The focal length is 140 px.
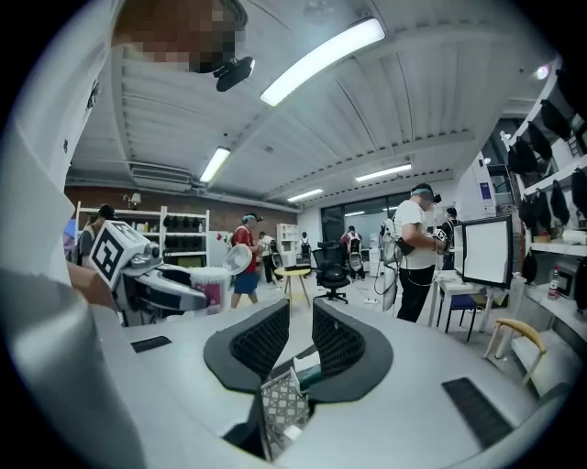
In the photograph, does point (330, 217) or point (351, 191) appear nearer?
point (351, 191)

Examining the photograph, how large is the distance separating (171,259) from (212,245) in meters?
1.034

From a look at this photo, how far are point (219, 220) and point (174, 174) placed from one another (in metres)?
1.777

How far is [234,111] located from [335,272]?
119.94 inches

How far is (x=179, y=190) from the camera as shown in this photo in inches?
111.86

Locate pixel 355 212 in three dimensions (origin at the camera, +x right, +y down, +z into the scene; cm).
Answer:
(204.8, -79.0, 486.7)

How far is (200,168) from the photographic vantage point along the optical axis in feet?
8.539

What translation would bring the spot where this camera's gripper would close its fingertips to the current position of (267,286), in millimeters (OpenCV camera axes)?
(-890, 1422, 3583)

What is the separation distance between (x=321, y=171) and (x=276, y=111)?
6.890 feet

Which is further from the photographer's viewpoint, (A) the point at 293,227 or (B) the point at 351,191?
(A) the point at 293,227

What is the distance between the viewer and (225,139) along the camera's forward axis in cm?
191.5

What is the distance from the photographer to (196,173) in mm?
2786

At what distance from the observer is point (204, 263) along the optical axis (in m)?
3.036

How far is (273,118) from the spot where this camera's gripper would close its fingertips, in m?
1.935

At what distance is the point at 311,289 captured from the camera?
10.735 feet

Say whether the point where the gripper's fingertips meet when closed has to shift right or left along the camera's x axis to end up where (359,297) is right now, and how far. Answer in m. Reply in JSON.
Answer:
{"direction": "right", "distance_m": 1.227}

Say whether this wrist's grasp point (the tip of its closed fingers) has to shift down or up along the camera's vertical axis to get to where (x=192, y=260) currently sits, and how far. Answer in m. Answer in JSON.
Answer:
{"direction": "down", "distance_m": 0.596}

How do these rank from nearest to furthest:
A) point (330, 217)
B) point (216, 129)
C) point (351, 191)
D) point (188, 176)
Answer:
point (216, 129) < point (188, 176) < point (351, 191) < point (330, 217)

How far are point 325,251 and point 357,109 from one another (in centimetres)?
248.6

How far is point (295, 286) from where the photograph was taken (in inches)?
141.00

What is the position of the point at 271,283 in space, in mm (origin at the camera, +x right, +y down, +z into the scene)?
(-834, 1467, 3898)

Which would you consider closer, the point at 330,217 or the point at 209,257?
the point at 209,257

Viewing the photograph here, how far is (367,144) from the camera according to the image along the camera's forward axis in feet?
7.213

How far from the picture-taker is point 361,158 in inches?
101.57

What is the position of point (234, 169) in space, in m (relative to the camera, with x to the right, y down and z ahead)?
(-1.551, -1.519, 2.967)

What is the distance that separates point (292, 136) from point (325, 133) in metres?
0.555

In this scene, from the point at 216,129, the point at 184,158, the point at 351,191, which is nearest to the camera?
the point at 216,129
